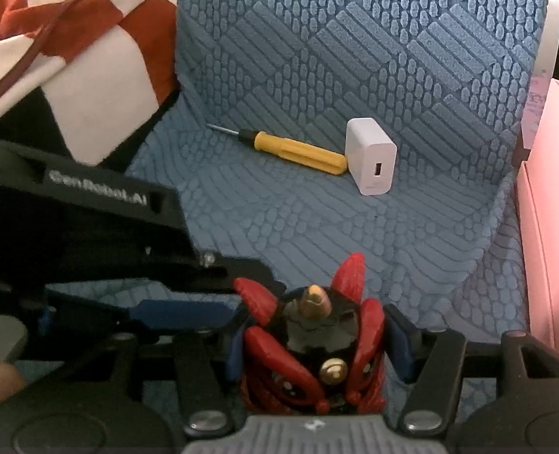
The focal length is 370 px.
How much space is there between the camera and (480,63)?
25.3cm

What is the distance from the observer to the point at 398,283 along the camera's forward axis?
261 millimetres

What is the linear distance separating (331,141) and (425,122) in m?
0.095

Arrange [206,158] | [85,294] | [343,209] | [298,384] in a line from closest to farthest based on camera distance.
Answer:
1. [298,384]
2. [85,294]
3. [343,209]
4. [206,158]

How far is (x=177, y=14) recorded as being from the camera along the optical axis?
34.1cm

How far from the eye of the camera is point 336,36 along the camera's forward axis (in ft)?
0.966

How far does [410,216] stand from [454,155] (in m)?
0.077

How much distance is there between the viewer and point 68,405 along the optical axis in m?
0.056

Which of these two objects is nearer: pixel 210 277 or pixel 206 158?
pixel 210 277

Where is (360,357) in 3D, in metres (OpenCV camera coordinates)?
(0.024, 0.039, 0.102)

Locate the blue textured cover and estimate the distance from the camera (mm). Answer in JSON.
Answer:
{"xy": [360, 46], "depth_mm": 290}

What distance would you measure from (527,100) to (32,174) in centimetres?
35.9

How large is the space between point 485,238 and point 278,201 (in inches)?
7.52

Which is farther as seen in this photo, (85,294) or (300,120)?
(300,120)

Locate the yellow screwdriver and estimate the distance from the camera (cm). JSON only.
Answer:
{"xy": [291, 151], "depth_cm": 33.9}

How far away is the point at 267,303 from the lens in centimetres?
12.1

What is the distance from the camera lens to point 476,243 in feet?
0.894

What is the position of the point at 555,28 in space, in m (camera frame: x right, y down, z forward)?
(0.241, -0.182, 0.217)

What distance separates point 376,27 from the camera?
0.274m
